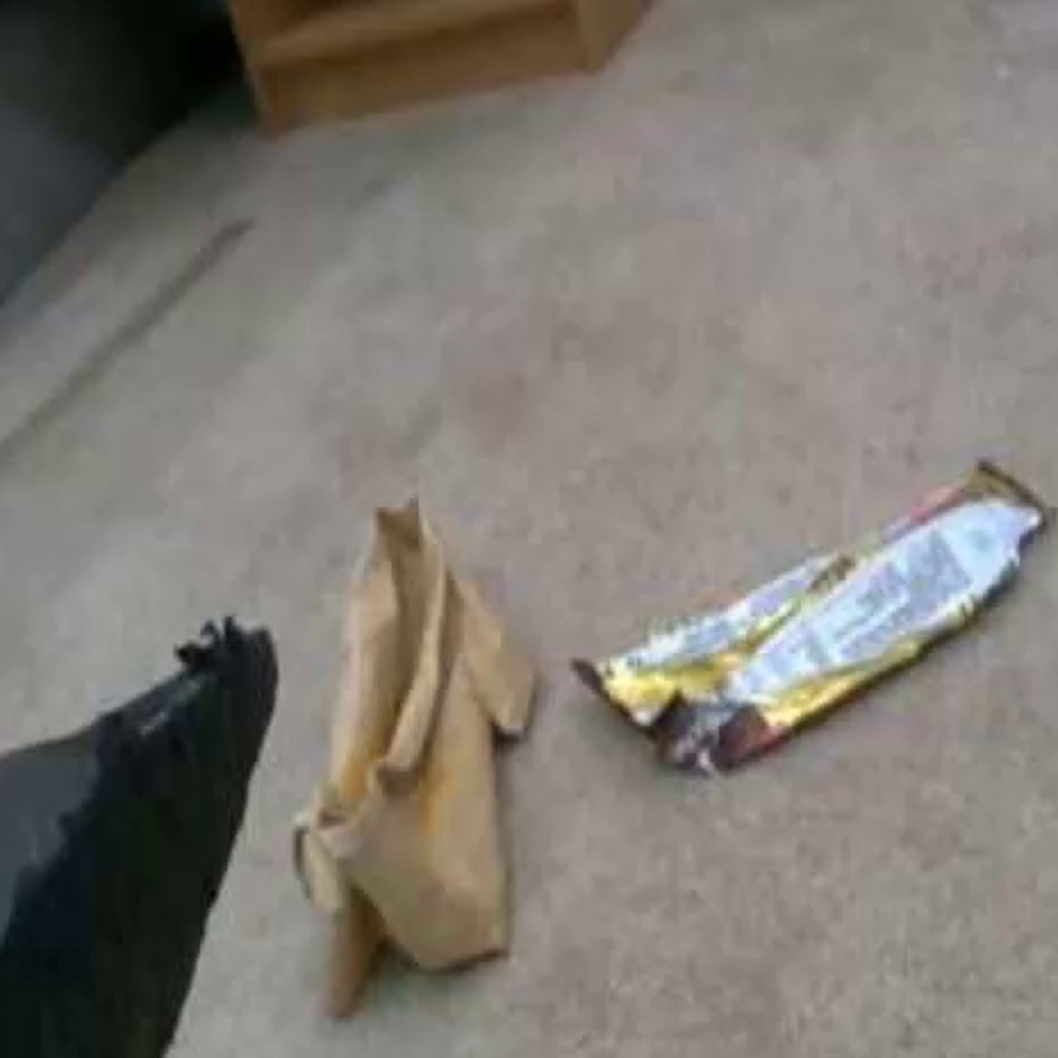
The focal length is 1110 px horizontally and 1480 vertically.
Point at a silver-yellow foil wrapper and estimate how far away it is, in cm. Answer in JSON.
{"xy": [747, 674], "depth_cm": 45.5}
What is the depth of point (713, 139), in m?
0.899
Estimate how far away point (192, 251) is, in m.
1.043
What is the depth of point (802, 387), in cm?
61.1
